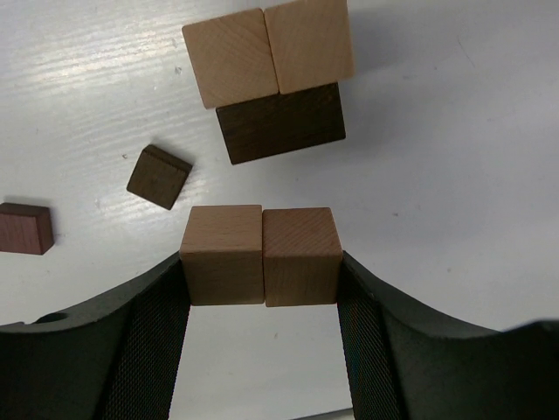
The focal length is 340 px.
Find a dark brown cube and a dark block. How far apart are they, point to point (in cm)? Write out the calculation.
Dark brown cube: pixel (160, 174), depth ≈ 20.5 cm
Dark block: pixel (276, 124), depth ≈ 16.4 cm
Offset across the image ≈ 7.3 cm
Depth offset = 20.5 - 16.4 = 4.1 cm
Distance = √(offset across the image² + depth offset²) = √(7.3² + 4.1²) = 8.4 cm
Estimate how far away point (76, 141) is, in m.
0.209
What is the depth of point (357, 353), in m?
0.104
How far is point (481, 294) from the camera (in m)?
0.266
